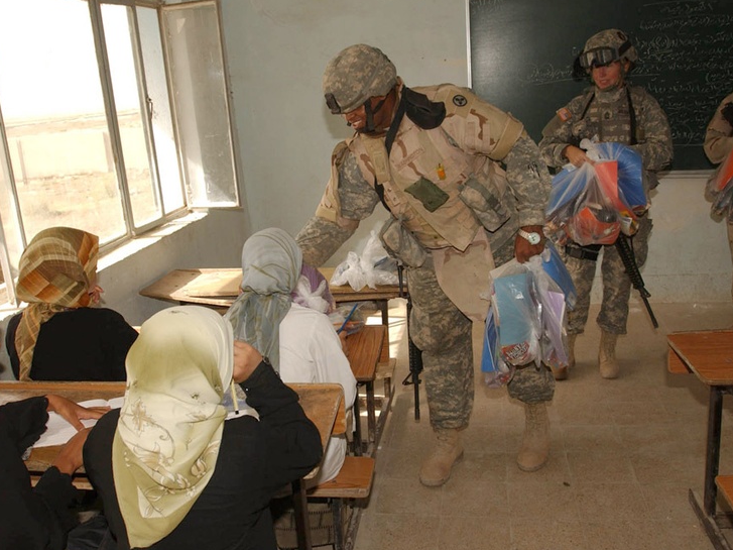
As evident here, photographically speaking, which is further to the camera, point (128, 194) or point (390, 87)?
point (128, 194)

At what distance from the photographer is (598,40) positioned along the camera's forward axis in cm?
360

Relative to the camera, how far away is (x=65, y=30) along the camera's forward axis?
3771 millimetres

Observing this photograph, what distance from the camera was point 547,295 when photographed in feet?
8.85

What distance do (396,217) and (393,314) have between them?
7.93 feet

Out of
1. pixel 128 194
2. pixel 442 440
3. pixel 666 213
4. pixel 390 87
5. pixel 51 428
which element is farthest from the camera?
pixel 666 213

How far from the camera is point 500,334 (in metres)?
2.70

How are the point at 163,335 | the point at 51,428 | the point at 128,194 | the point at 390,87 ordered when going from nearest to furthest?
the point at 163,335 → the point at 51,428 → the point at 390,87 → the point at 128,194

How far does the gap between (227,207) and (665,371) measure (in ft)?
9.35

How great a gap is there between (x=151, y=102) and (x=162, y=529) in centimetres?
381

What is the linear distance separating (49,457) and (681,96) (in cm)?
442

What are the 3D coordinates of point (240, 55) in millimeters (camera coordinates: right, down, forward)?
(-909, -1586, 5144)

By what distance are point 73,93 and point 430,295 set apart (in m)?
2.29

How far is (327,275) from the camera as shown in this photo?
3.87 m

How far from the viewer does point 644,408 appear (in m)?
3.66

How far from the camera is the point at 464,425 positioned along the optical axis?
3172 mm

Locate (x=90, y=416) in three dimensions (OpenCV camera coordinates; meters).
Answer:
(-0.79, 0.41, 2.05)

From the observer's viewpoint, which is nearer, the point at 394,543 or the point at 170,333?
the point at 170,333

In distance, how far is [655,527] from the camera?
2712mm

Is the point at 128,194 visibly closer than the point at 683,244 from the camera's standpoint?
Yes

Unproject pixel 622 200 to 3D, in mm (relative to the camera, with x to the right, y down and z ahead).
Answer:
(1210, -352, 3370)

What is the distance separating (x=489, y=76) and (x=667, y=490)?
3004mm

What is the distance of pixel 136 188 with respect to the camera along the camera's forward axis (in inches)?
176
